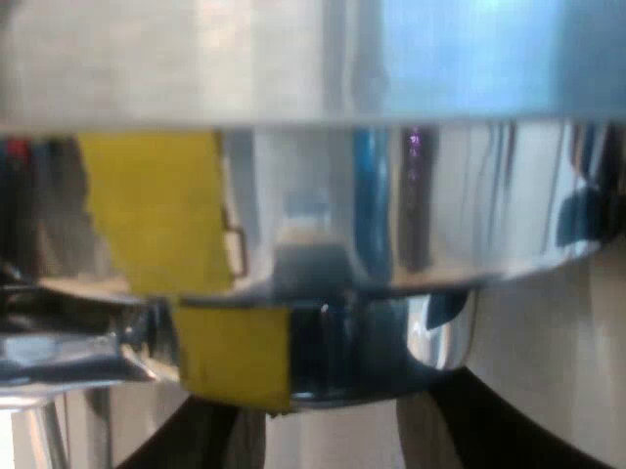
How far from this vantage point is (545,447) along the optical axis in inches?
2.69

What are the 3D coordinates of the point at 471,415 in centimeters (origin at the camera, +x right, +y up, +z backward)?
(1.9, -2.2, -7.7)

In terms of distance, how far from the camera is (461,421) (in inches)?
3.01

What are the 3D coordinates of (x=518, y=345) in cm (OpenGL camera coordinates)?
(5.2, -2.6, -15.9)

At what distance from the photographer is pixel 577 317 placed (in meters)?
0.156

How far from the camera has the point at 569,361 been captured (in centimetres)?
15.8

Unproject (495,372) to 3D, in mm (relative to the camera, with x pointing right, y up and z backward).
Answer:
(46, -34, -160)

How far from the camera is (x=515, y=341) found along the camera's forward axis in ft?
0.520

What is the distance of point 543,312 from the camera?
0.156m

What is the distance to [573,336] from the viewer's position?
0.157 metres

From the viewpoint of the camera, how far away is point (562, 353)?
158 mm

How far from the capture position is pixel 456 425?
0.250ft
